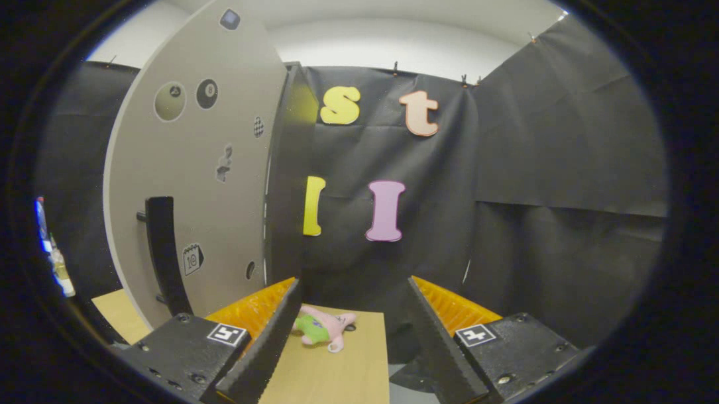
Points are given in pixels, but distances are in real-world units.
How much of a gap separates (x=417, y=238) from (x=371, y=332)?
20.03 inches

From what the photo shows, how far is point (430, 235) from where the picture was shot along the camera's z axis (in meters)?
0.897

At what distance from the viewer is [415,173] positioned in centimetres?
88.5

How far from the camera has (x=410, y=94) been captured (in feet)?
2.839

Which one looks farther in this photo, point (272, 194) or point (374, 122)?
point (374, 122)

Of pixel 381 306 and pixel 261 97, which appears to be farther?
pixel 381 306

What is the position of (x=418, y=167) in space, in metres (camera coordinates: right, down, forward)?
(0.253, -0.166, 0.880)

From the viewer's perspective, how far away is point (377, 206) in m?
0.918

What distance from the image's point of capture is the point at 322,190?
3.061 feet

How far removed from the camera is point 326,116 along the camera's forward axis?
91.3cm

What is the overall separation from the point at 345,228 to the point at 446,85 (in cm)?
94.3

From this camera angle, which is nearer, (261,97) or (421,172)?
(261,97)

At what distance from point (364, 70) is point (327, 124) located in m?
0.398

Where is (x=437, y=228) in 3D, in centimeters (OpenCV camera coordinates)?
(34.2, 13.3, 89.2)

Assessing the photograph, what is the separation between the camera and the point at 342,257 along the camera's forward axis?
944mm

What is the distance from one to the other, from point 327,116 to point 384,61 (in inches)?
18.88

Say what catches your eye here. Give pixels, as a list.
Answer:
- pink-and-green shoe [324, 329]
- grey cabinet door [198, 175]
- wooden counter [331, 381]

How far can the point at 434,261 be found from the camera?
0.897 metres
